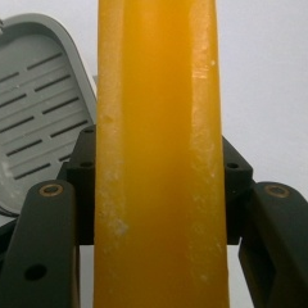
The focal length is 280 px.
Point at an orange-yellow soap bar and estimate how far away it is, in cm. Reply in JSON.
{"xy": [157, 77], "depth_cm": 7.6}
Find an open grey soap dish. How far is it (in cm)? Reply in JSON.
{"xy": [18, 109], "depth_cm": 17.8}
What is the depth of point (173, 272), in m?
0.070
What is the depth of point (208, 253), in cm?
7.1
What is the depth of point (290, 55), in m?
0.260
